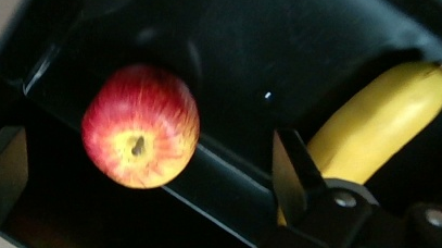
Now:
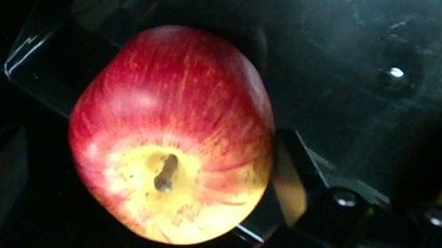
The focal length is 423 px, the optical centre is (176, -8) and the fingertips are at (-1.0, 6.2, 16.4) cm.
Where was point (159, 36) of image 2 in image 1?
[127, 71]
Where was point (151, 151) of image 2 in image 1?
[129, 135]
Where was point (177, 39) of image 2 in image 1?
[138, 73]
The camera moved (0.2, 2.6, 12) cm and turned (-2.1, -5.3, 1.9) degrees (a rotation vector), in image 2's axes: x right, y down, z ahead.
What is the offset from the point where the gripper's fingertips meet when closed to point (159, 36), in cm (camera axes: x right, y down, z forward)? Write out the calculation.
Same point in image 1: (127, 71)
Lens distortion: small, but there's too little parallax to triangulate reliably
Estimated depth ≈ 15.2 cm
Right of the camera = (x - centre x) × depth / focal length = (159 - 176) × 15.2 / 423 = -0.6 cm
Down from the camera = (y - centre y) × depth / focal length = (36 - (-8)) × 15.2 / 423 = 1.6 cm
From the fingertips = (right, down, depth) - fingertips = (-0.6, 1.6, 15.2) - (-1.0, 6.2, 16.4) = (0.4, -4.6, -1.2) cm
Between the fingers? no
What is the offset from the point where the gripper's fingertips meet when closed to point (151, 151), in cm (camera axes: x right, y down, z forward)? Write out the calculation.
Same point in image 1: (129, 135)
Lens distortion: small
Corrected for the turn = (129, 135) rotated by (2.1, 5.3, -1.9) degrees = (173, 118)
Shift in y = 118 - 151 = -33 px
Pixels from centre = 118 - (-8) = 126 px
Depth = (focal length × move down - pixels from centre × move ahead) / shift = (423 × 2.6 - 126 × 12) / (-33) = (1099.8 - 1512) / (-33) = -412.2 / (-33) = 12.5 cm
Right of the camera = (x - centre x) × depth / focal length = (151 - 176) × 12.5 / 423 = -0.7 cm
Down from the camera = (y - centre y) × depth / focal length = (151 - (-8)) × 12.5 / 423 = 4.7 cm
From the fingertips = (right, down, depth) - fingertips = (-0.7, 4.7, 12.5) - (-1.0, 6.2, 16.4) = (0.3, -1.5, -3.9) cm
Between the fingers? no
